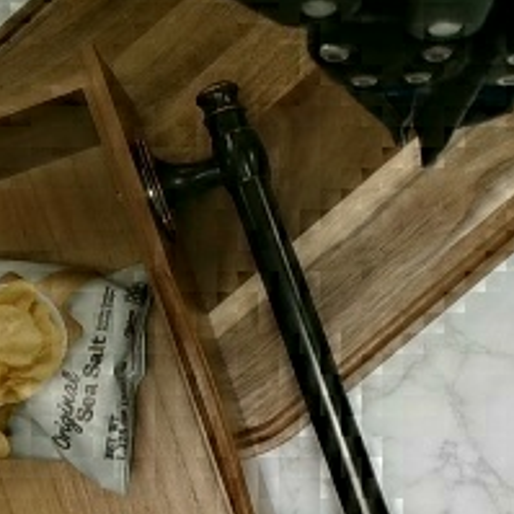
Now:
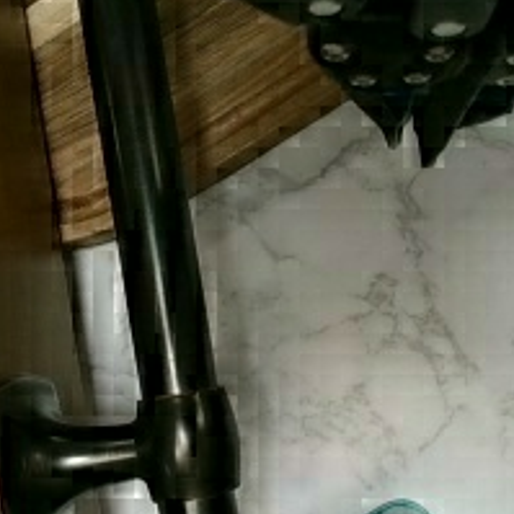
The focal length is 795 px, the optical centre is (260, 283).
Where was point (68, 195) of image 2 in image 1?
[251, 425]
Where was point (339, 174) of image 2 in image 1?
[409, 383]
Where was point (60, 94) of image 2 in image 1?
[236, 364]
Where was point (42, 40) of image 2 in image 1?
[220, 333]
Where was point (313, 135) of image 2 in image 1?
[391, 364]
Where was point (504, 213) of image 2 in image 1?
[511, 394]
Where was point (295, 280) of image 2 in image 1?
[395, 452]
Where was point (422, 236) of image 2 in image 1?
[466, 414]
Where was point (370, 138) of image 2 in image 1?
[425, 360]
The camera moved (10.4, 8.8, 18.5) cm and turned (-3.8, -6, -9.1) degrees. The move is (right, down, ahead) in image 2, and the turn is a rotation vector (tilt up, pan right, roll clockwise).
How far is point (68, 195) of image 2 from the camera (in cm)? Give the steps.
Same point in image 1: (251, 425)
Lens distortion: small
Without the rotation = (251, 425) rotated by (3.8, 6, 9.1) degrees = (316, 375)
Disparity in x = 316 - 68 = 248 px
Pixels from centre = 316 - 260 = 56 px
Depth = (focal length × move right - pixels from centre × move ahead) / disparity = (795 × 10.4 - 56 × 18.5) / 248 = (8268 - 1036) / 248 = 7232 / 248 = 29.2 cm
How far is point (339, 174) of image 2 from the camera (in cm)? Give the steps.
Same point in image 1: (409, 383)
Lens distortion: small
Without the rotation = (409, 383) rotated by (3.8, 6, 9.1) degrees = (481, 361)
Disparity in y = 361 - 174 = 187 px
Pixels from centre = 361 - 283 = 78 px
Depth = (focal length × move down - pixels from centre × move ahead) / disparity = (795 × 8.8 - 78 × 18.5) / 187 = (6996 - 1443) / 187 = 5553 / 187 = 29.7 cm
